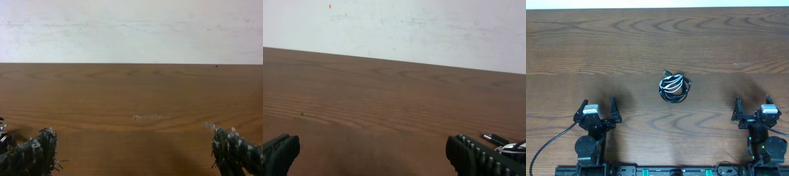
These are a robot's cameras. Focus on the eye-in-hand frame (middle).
1. Is the plug located at (493, 138) on the gripper's right or left side? Reply in plain English.
Relative to the end effector, the plug located at (493, 138) falls on the right.
2. How much approach distance remains between the fingertips and the plug located at (493, 138)? Reply in plain English.
The plug located at (493, 138) lies ahead of the gripper tips, along the gripper axis, by 0.167 meters.
